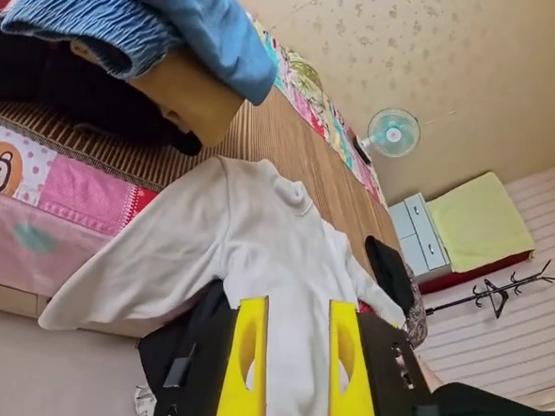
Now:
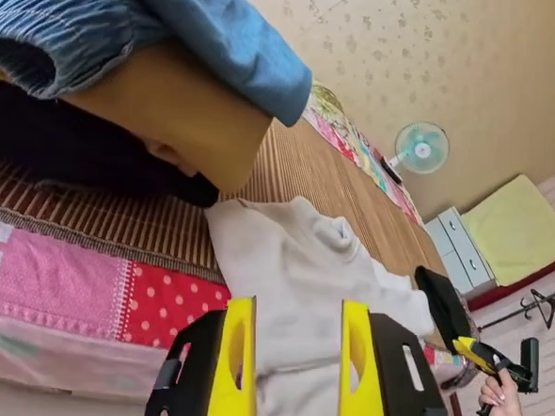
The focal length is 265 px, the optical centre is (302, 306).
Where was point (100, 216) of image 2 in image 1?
[116, 153]
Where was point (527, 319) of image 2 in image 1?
[477, 307]
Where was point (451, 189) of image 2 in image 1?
[418, 176]
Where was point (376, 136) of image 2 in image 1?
[352, 116]
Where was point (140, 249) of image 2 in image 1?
[143, 179]
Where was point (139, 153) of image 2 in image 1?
[153, 114]
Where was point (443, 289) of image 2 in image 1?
[389, 258]
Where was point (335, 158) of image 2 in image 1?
[304, 131]
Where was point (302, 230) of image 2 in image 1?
[265, 185]
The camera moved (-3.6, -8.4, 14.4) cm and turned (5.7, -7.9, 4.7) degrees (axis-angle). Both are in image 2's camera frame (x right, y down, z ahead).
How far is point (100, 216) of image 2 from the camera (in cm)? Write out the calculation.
In image 1: (116, 153)
Lens distortion: too large to triangulate
Depth ≈ 24.9 cm
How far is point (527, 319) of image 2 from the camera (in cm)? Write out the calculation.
In image 1: (477, 307)
Lens distortion: too large to triangulate
Depth ≈ 235.2 cm
